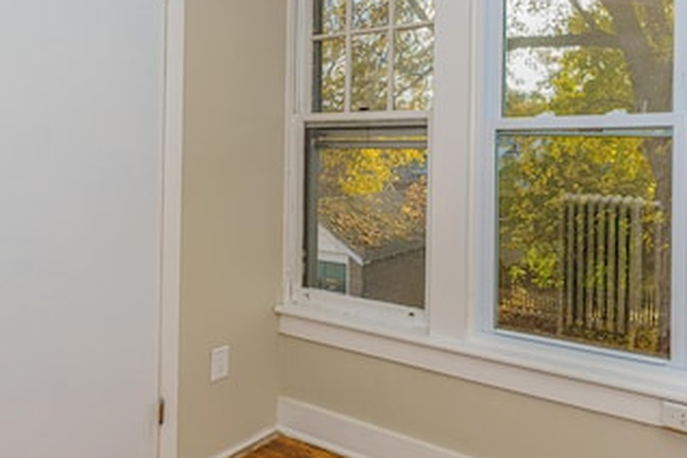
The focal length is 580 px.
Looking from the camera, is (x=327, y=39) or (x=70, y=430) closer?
(x=70, y=430)

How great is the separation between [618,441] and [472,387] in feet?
1.64

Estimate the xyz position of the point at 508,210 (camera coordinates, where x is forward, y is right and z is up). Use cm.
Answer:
(198, 59, 7)

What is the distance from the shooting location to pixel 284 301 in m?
2.59

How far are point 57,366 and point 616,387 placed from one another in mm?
1673

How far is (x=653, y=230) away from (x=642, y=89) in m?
0.44

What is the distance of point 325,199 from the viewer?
2.52 meters

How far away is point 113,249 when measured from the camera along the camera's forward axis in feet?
6.50

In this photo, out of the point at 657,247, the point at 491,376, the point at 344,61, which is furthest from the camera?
the point at 344,61

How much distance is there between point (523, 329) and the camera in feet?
6.52

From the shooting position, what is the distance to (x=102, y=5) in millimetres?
1826

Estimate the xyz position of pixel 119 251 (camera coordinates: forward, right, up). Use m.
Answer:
(2.00, -0.71, -0.06)

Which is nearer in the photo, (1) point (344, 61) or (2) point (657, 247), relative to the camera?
(2) point (657, 247)

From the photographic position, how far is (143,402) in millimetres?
2140

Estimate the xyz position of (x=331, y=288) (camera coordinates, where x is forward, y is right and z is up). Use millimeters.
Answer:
(2521, -33, -238)

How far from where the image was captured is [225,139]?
2.25 meters

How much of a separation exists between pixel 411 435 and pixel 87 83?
1.65m

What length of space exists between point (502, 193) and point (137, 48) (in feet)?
4.34

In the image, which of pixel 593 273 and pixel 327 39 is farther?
pixel 327 39

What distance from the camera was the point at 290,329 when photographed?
8.41 feet

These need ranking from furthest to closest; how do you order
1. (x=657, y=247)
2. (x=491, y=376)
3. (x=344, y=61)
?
(x=344, y=61) → (x=491, y=376) → (x=657, y=247)

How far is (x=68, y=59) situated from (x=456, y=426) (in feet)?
5.74

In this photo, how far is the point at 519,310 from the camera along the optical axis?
1990 millimetres
